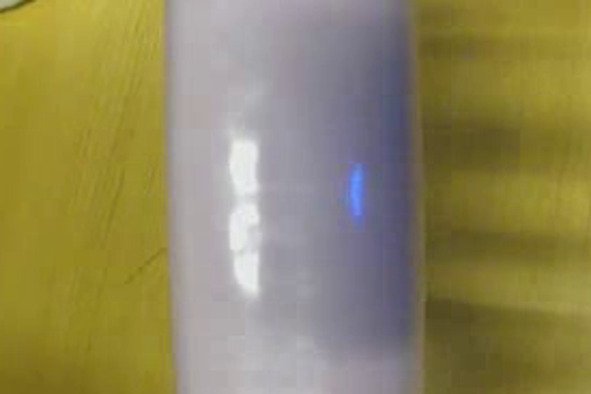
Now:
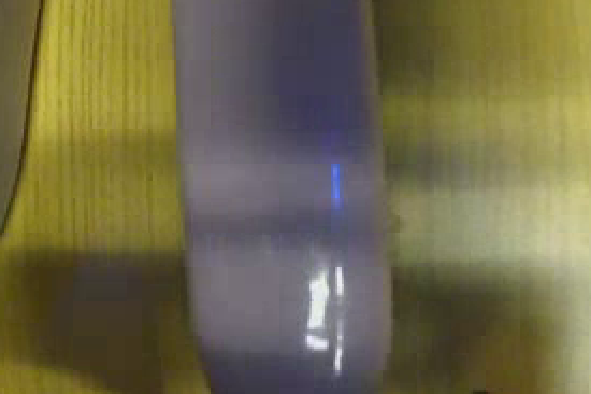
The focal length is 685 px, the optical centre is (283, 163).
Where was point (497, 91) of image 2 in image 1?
out of view
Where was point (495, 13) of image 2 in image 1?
out of view
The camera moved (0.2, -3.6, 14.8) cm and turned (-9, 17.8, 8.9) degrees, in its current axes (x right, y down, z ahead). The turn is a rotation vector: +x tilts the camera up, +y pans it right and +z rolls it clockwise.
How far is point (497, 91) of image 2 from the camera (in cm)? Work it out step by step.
In image 1: out of view, so can't triangulate
Estimated depth ≈ 15.5 cm
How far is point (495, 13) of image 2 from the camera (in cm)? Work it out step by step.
In image 1: out of view, so can't triangulate
Estimated depth ≈ 15.6 cm
